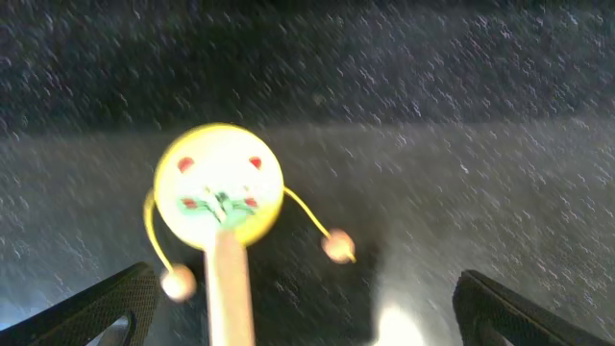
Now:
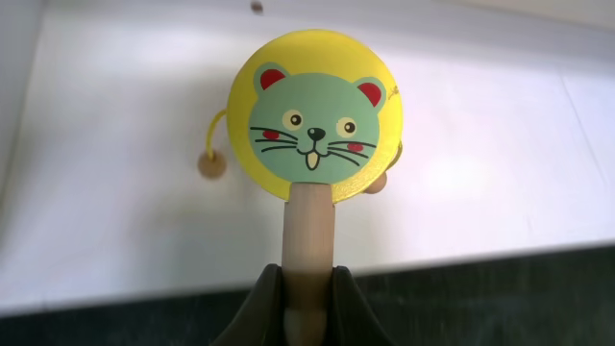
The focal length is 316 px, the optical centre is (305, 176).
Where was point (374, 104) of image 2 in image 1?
moved
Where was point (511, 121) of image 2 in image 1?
out of view
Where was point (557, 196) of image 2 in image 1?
out of view
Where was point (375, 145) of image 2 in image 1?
moved
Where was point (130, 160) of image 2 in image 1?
out of view
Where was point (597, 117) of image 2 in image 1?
out of view
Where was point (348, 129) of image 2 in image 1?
moved
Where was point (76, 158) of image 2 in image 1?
out of view
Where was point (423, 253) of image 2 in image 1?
out of view
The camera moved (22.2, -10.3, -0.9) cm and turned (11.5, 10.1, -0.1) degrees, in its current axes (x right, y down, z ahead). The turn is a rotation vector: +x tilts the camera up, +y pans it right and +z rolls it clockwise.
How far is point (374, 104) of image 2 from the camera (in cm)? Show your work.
Same point in image 1: it moved, so can't triangulate
Estimated depth ~ 8.8 cm
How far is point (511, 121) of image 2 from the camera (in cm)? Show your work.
Same point in image 1: out of view, so can't triangulate
Estimated depth ~ 22.2 cm
